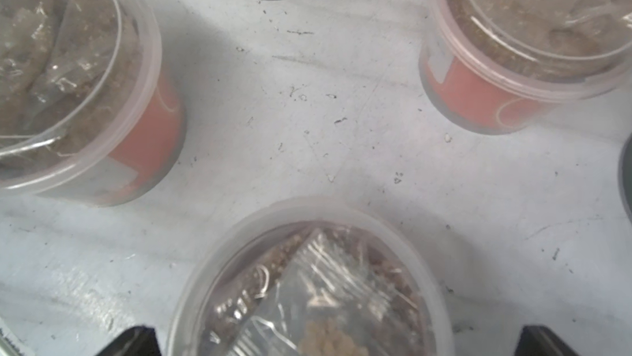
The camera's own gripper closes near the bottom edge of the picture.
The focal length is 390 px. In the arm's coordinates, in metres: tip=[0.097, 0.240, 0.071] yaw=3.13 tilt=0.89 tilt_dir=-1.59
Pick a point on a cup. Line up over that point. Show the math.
Cup: at (308, 306)
Spot straight below the gripper: (342, 347)
Offset right in the image ≈ -0.008 m
Offset up in the image ≈ 0.009 m
Image right, in the arm's axes = (cos(yaw), sin(yaw)) = (cos(3.13), sin(3.13)) = (-1.000, 0.012)
Image up, in the arm's axes = (-sin(yaw), cos(yaw)) = (-0.012, -1.000)
Move = offset right × image right + offset up × image up = -0.008 × (-1.000, 0.012) + 0.009 × (-0.012, -1.000) = (0.008, -0.009) m
Target = tip + move = (0.097, 0.240) + (0.008, -0.009) = (0.105, 0.231) m
Length of the move = √(0.008² + (-0.009)²) = 0.012 m
Lined up before moving (within 0.02 m)? 0.012 < 0.02, so yes
